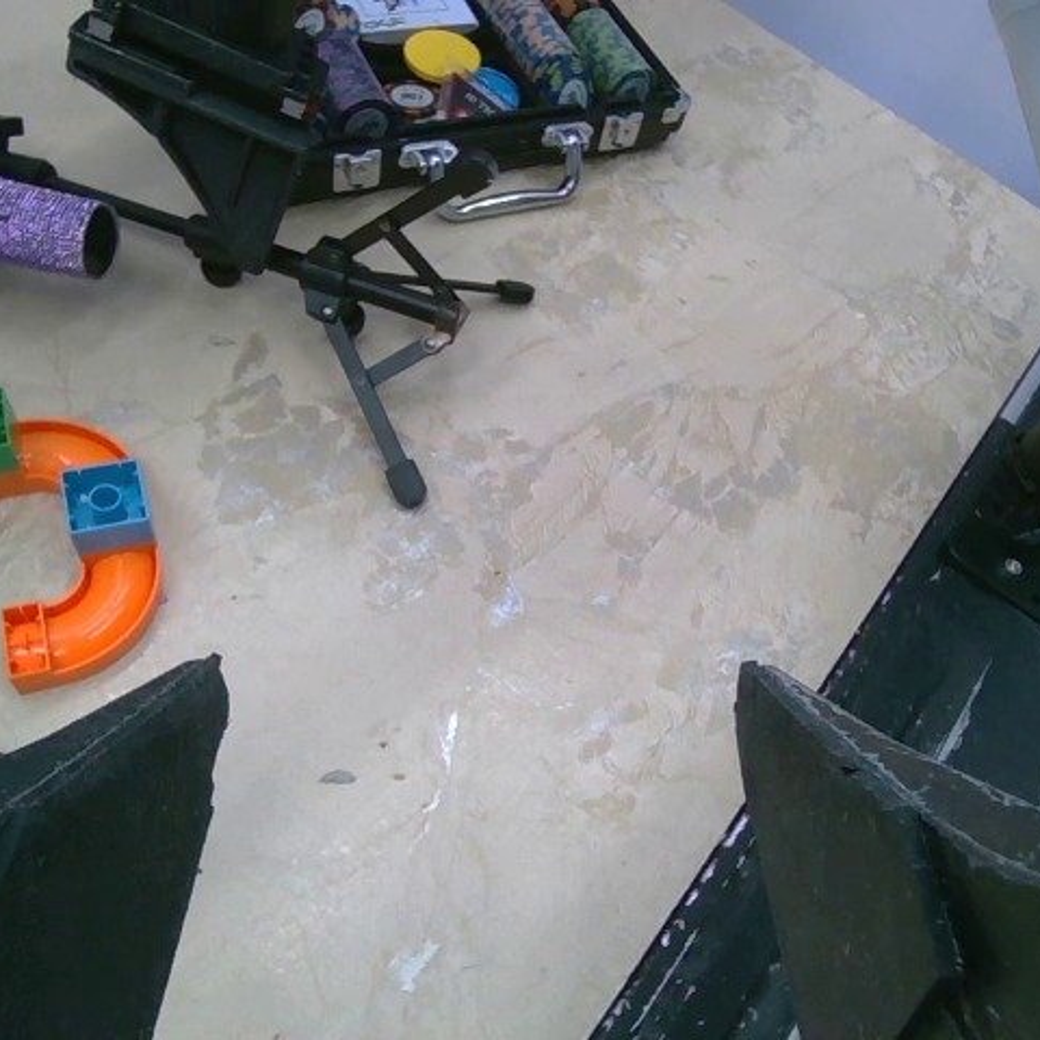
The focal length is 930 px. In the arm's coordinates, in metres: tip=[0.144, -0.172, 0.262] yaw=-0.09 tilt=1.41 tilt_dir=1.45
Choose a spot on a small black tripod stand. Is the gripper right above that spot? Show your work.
Small black tripod stand: at (341, 282)
Going straight down, the gripper lands at: (377, 934)
Gap right in the image ≈ -0.047 m
Gap up in the image ≈ 0.288 m
Image right, in the arm's axes = (cos(yaw), sin(yaw)) = (cos(-0.09), sin(-0.09)) = (0.996, -0.090)
Image up, in the arm's axes = (-sin(yaw), cos(yaw)) = (0.090, 0.996)
Move = gap right * image right + gap up * image up = -0.047 * (0.996, -0.090) + 0.288 * (0.090, 0.996) = (-0.021, 0.291) m
Target = tip + move = (0.144, -0.172) + (-0.021, 0.291) = (0.123, 0.119) m
Distance to move = sqrt((-0.021)^2 + 0.291^2) = 0.292 m
Lined up (within 0.02 m)? 0.292 >= 0.02, so no
